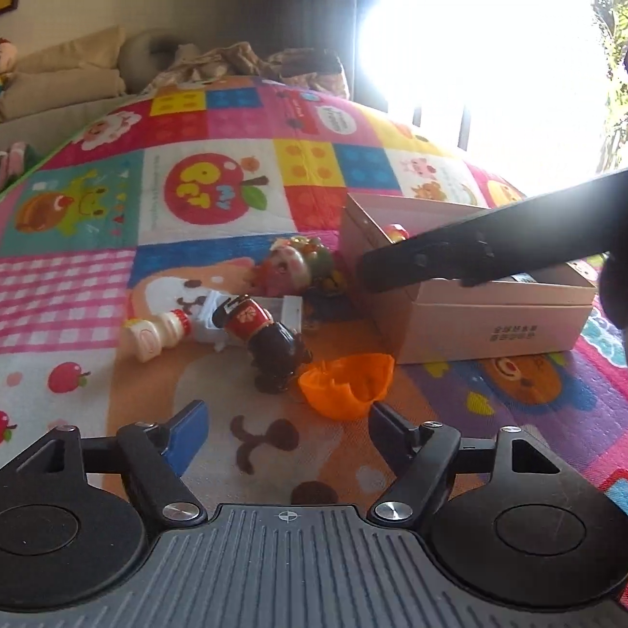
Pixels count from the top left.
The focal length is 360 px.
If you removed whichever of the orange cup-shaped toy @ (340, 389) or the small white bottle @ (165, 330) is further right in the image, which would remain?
The small white bottle
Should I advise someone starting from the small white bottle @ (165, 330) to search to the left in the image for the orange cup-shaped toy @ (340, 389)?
No
